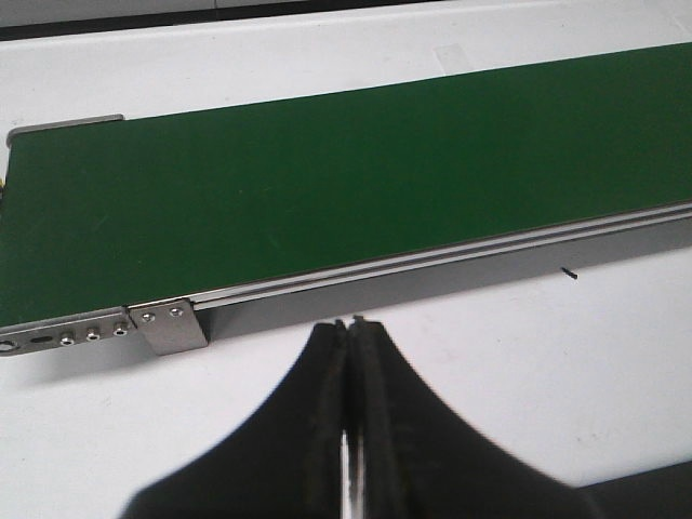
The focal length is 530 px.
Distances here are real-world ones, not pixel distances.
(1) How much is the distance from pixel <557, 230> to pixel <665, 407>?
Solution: 13.6 cm.
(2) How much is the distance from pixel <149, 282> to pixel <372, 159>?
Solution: 16.5 cm.
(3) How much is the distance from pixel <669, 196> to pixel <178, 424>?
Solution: 35.3 cm.
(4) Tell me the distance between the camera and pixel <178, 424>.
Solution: 33.3 cm.
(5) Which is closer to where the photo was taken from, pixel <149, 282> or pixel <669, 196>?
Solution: Pixel <149, 282>.
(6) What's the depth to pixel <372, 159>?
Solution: 36.7 cm.
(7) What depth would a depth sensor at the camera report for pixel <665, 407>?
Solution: 35.0 cm.
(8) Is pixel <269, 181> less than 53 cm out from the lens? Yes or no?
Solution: Yes.
